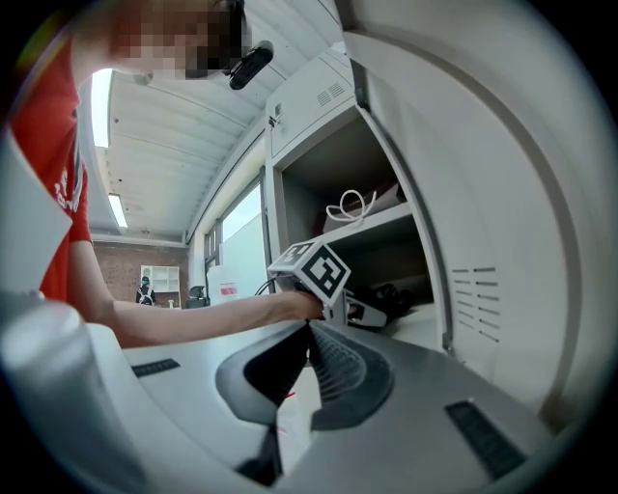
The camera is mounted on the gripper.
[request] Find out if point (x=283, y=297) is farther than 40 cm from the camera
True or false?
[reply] False
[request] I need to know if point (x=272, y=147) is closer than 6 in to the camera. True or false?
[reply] False
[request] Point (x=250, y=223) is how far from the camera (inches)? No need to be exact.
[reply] Estimated at 75 in.
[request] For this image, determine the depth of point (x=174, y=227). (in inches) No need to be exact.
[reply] The camera is 119 in from point (x=174, y=227).
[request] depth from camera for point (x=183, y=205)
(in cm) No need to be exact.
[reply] Roughly 242 cm.
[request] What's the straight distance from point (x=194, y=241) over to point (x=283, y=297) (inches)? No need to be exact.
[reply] Approximately 156 in.
